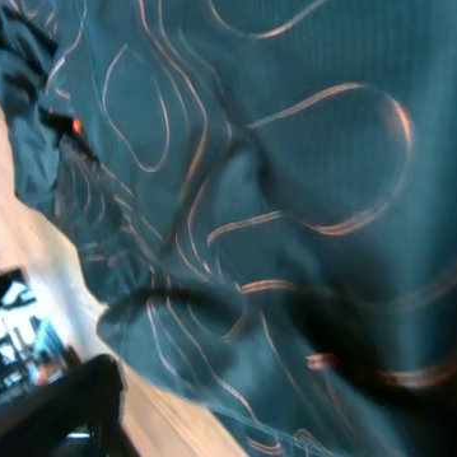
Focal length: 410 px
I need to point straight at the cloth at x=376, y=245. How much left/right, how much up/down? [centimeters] right by 1.9cm / up by 3.0cm
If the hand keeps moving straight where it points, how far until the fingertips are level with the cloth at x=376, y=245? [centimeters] 0.8cm
